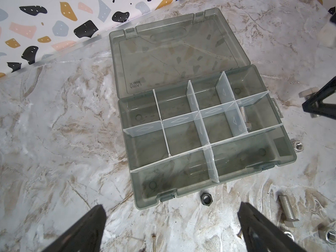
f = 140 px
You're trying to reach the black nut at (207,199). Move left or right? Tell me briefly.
Right, no doubt.
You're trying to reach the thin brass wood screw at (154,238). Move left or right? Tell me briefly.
Left, no doubt.
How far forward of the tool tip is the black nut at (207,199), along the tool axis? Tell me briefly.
Close to 5.4 inches.
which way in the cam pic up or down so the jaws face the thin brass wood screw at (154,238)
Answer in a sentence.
It's down.
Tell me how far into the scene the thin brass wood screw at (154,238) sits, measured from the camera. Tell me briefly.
Roughly 10.6 inches.
